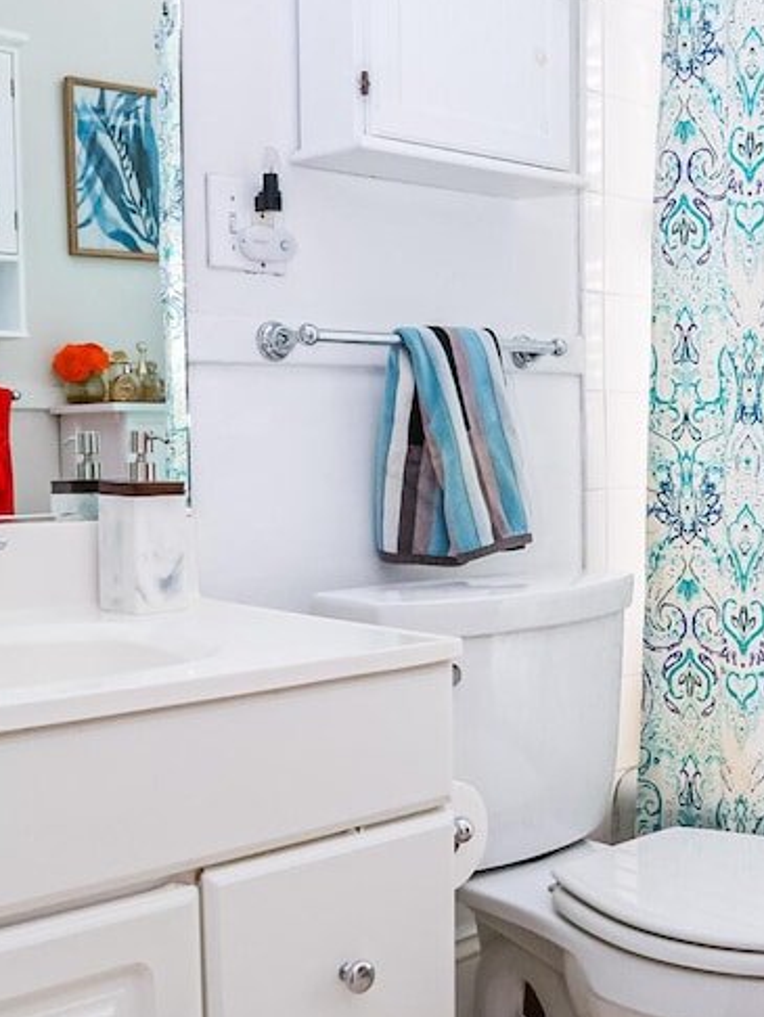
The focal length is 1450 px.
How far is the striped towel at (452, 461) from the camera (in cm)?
190.7
